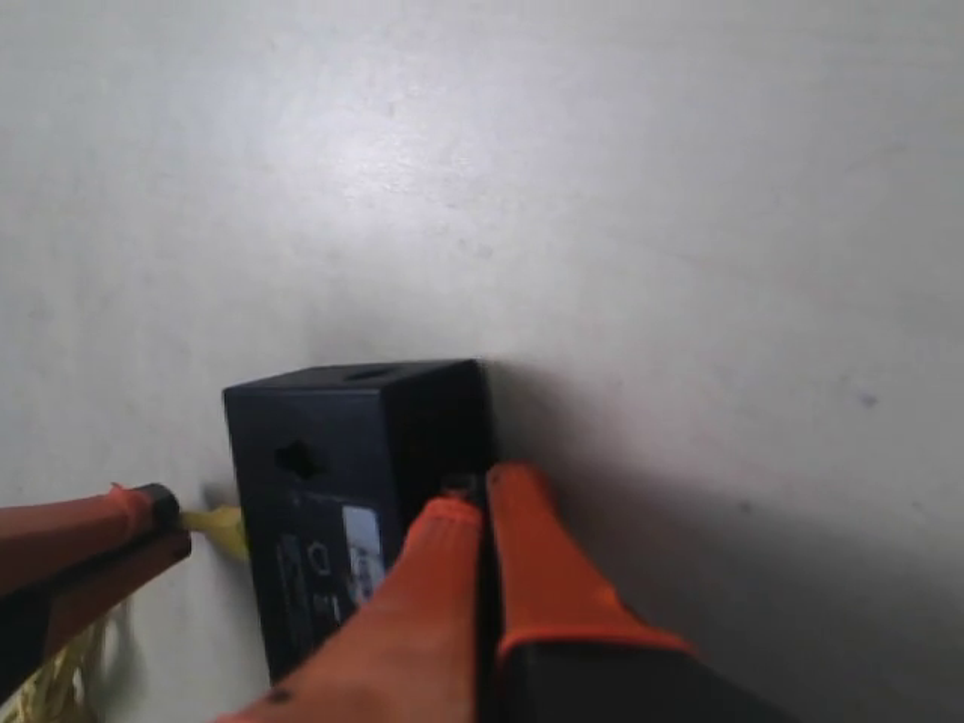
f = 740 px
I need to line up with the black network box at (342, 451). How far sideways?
22 mm to the left
